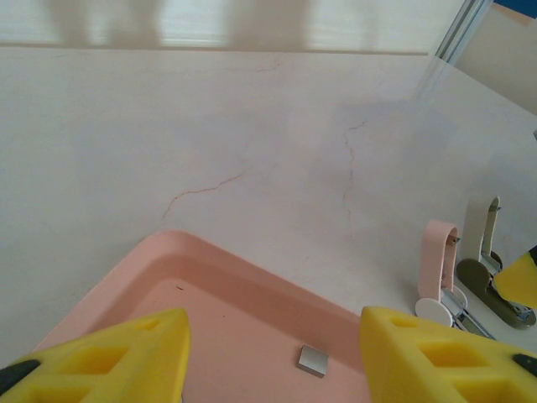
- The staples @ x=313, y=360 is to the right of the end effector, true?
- yes
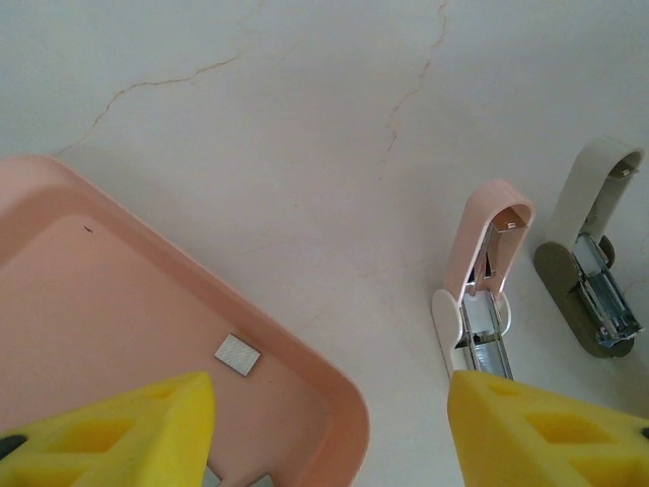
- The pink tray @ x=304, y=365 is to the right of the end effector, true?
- no
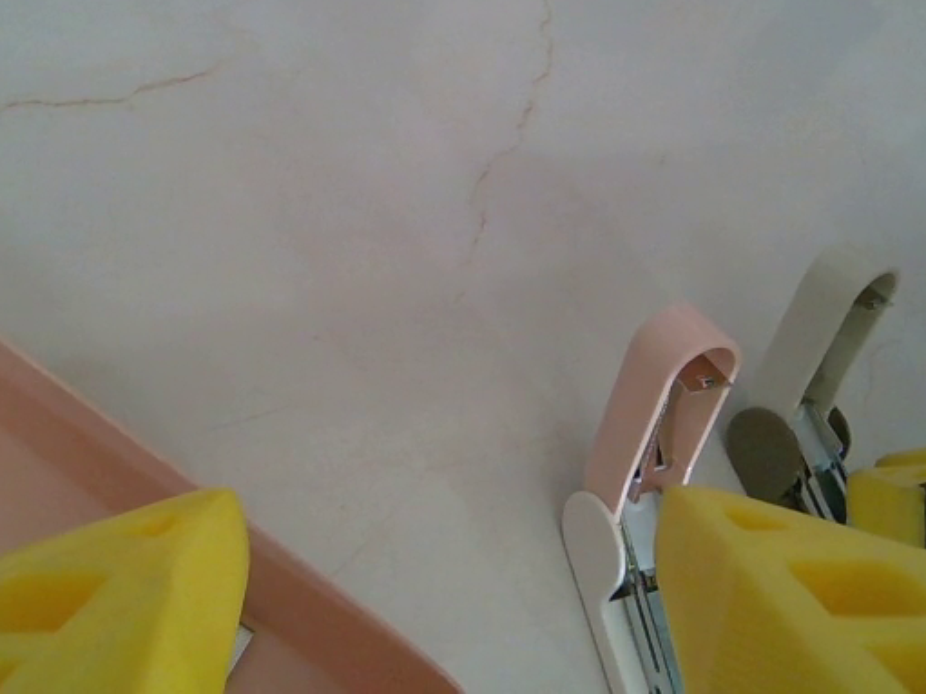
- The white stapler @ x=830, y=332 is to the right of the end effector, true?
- yes
